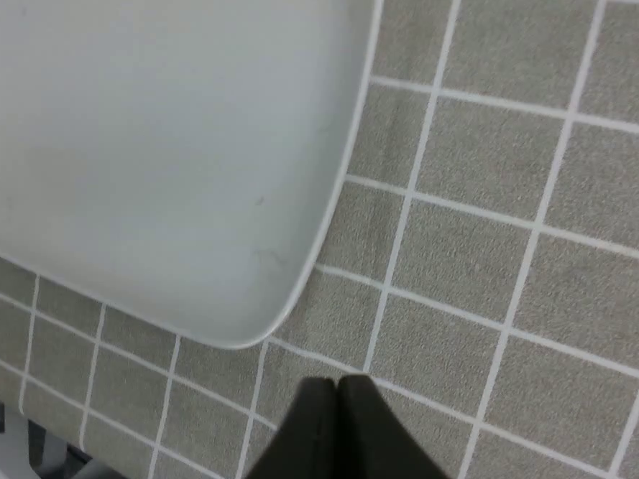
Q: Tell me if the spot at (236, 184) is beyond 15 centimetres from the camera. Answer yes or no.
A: yes
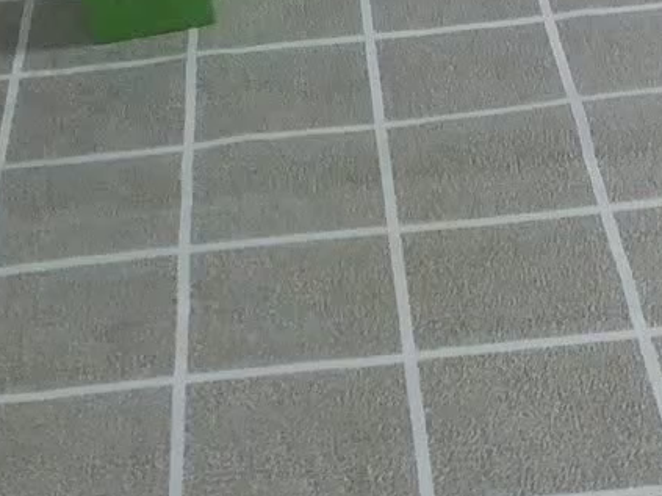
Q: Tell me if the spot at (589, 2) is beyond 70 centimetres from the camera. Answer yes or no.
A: no
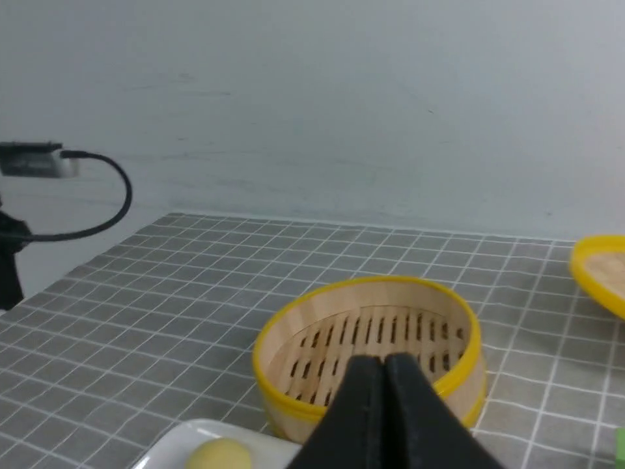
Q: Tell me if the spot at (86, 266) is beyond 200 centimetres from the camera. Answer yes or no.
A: no
